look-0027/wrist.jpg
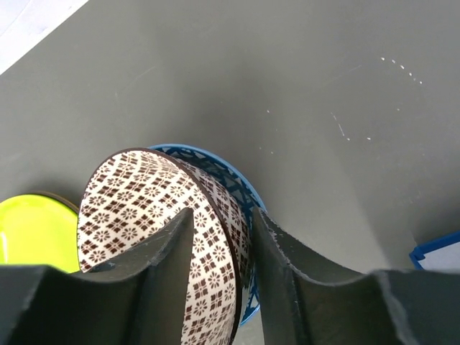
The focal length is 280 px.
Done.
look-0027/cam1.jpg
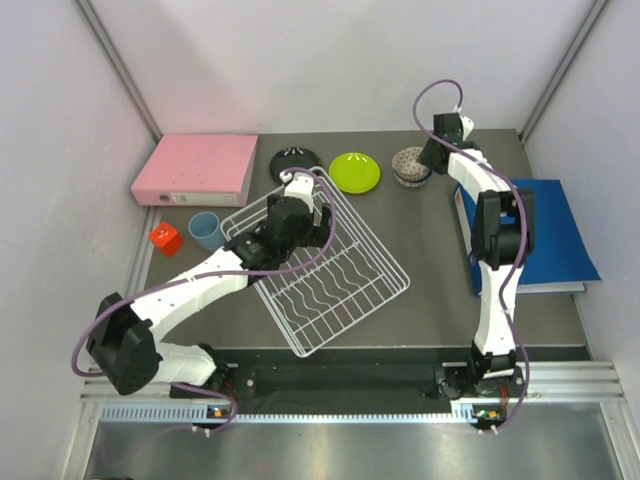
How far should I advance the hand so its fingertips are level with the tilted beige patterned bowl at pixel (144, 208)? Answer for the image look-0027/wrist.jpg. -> 0.016 meters ahead.
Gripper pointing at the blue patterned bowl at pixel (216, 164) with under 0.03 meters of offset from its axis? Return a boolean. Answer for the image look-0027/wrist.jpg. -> true
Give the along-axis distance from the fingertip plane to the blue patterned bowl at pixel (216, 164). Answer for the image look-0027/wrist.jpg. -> About 0.023 meters.
